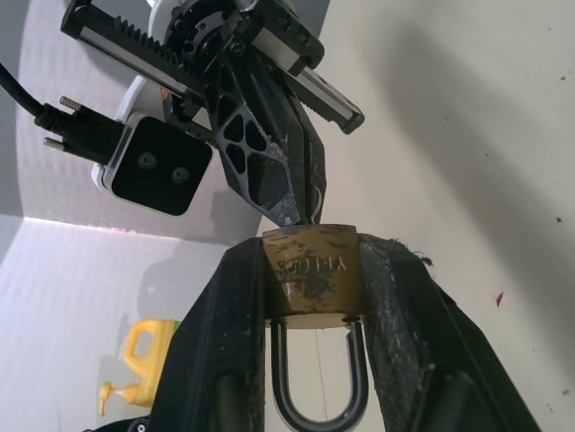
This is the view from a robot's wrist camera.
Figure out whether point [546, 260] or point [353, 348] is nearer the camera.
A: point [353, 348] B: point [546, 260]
A: point [353, 348]

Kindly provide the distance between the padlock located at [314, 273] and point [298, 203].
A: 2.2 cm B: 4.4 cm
A: 2.2 cm

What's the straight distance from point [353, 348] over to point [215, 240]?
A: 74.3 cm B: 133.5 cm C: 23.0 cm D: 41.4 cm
A: 74.3 cm

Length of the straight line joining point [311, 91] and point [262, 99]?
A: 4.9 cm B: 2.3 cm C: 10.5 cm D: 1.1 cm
A: 4.9 cm

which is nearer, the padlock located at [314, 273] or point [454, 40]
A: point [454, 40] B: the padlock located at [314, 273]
B: the padlock located at [314, 273]

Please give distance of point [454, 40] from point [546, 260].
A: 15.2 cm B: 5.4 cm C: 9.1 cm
A: 15.2 cm

